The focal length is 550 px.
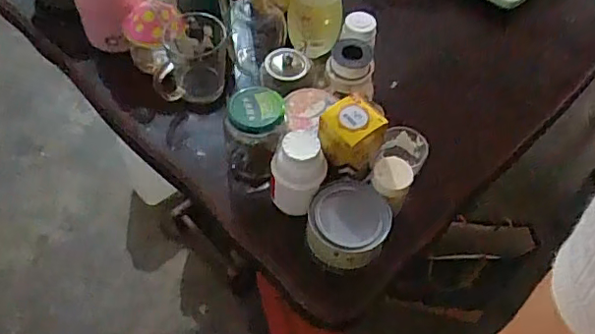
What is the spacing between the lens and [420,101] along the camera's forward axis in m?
0.968

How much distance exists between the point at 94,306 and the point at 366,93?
3.303ft

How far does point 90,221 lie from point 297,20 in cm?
101.9

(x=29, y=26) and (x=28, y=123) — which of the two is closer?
(x=29, y=26)

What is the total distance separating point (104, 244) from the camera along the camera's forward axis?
1.520 metres

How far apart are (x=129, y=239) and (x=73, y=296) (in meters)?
0.204

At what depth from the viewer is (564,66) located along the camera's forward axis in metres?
1.046

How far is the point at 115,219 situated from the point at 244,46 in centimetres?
90.6

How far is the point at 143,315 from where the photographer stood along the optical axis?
1403 millimetres

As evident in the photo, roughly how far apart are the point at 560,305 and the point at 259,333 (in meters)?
1.194

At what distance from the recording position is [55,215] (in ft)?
5.042

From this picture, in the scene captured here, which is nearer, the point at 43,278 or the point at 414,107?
the point at 414,107

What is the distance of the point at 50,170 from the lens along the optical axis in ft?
5.175

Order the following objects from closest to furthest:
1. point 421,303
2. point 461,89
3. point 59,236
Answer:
point 461,89 < point 421,303 < point 59,236

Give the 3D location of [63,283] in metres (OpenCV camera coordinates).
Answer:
(-0.626, 0.312, 1.470)

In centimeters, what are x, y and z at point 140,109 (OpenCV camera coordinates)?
(-27.0, -9.9, 94.6)

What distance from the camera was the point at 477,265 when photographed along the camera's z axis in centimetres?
120.7

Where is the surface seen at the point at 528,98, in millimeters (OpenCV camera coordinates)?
(439, -130, 1048)

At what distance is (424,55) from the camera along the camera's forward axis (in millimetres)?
915

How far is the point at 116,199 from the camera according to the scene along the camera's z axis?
61.59 inches

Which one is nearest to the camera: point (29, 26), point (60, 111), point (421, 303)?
point (29, 26)

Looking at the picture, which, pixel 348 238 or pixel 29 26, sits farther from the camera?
pixel 29 26

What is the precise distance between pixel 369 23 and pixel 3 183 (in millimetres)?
1214
